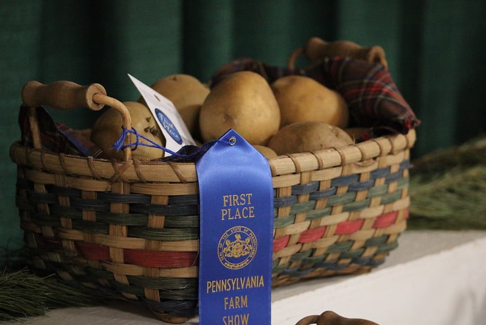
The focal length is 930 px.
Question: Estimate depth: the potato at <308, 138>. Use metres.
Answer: Around 0.749 m

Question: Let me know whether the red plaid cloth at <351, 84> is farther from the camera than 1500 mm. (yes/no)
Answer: No

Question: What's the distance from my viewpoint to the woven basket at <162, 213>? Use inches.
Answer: Around 26.2 in

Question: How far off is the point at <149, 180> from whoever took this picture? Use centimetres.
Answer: Around 66.1 cm

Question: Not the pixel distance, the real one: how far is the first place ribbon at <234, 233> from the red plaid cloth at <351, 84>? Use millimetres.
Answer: Around 241 mm

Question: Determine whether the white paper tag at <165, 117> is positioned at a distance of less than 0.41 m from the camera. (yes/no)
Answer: No

